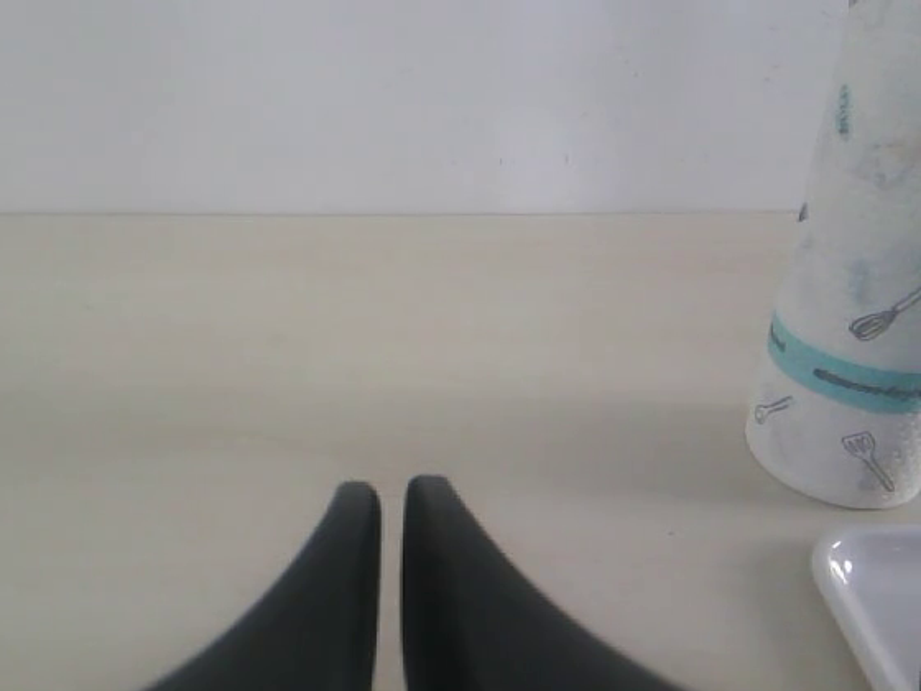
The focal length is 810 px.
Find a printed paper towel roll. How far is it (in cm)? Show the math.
Pixel: (834, 418)
Opposite edges: (833, 96), (833, 502)
Apparent size = 502 - 96 = 406 px
Real size ~ 18.2 cm
Depth = focal length * real size / apparent size = 810 * 18.2 / 406 = 36.3 cm
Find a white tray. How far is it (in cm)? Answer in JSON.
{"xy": [867, 568], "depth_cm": 34.6}
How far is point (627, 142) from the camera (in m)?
0.641
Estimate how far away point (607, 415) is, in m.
0.444
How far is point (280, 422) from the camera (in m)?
0.443
